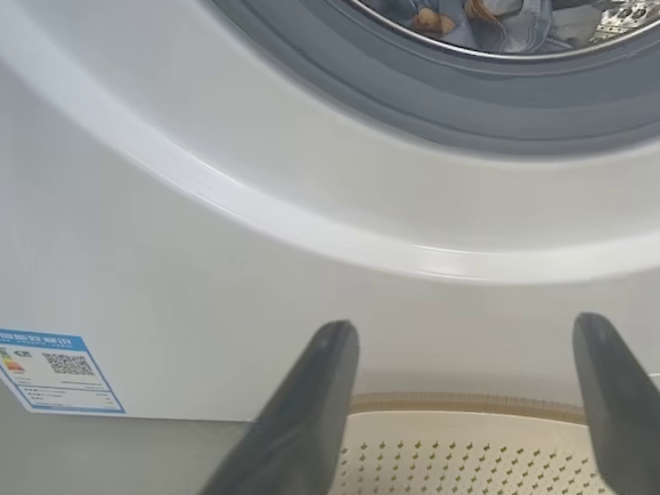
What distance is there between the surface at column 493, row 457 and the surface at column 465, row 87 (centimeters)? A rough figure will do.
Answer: The distance separating the surface at column 493, row 457 and the surface at column 465, row 87 is roughly 26 cm.
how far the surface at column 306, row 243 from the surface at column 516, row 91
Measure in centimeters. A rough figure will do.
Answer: The surface at column 306, row 243 and the surface at column 516, row 91 sit about 13 cm from each other.
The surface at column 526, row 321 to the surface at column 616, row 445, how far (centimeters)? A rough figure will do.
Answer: The Euclidean distance from the surface at column 526, row 321 to the surface at column 616, row 445 measures 28 cm.
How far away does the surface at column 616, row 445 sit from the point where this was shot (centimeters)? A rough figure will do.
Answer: The camera sees the surface at column 616, row 445 at a depth of 7 cm.
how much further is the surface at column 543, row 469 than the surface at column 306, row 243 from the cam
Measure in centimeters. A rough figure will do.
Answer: The front-to-back separation from the surface at column 306, row 243 back to the surface at column 543, row 469 is 7 cm.
